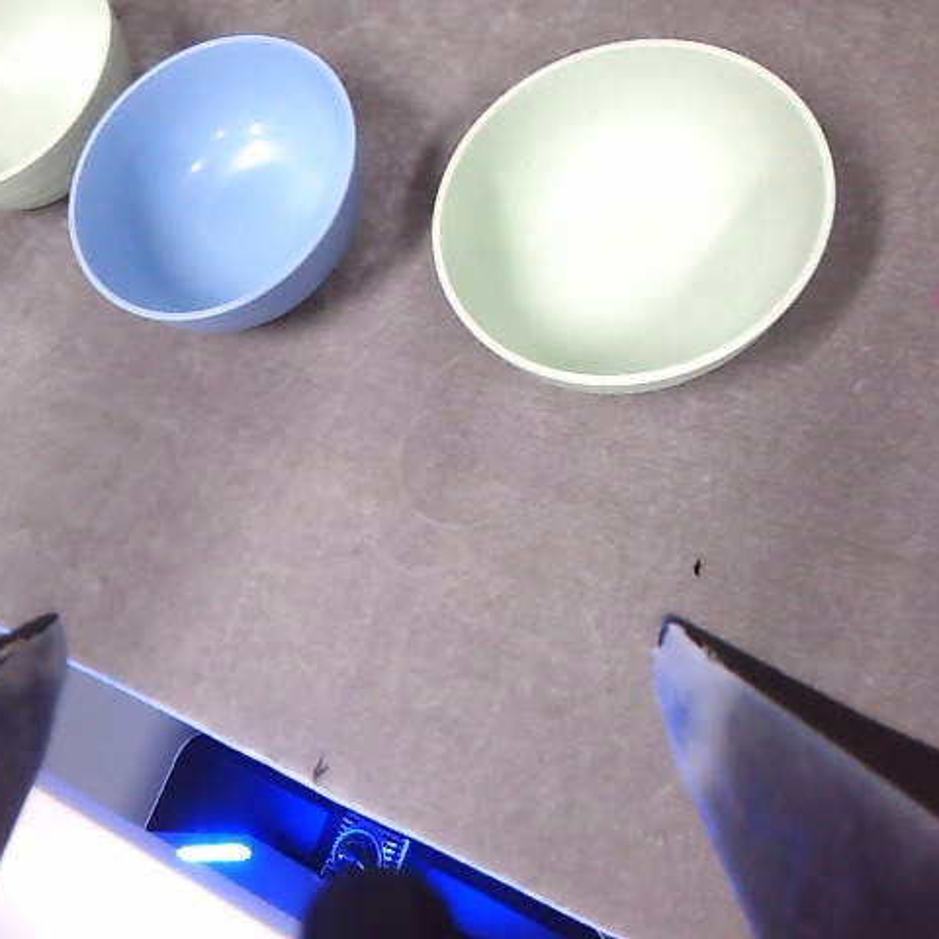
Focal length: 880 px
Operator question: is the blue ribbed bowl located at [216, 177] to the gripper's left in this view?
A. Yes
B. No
A. Yes
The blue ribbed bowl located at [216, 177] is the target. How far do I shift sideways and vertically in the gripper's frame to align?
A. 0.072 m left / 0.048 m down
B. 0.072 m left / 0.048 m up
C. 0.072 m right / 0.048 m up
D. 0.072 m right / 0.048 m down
B. 0.072 m left / 0.048 m up
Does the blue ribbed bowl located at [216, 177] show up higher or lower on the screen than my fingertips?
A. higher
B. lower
A. higher
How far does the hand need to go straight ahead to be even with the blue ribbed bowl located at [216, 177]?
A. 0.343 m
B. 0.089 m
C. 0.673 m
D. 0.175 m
A. 0.343 m
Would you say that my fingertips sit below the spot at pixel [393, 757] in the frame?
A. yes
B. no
B. no
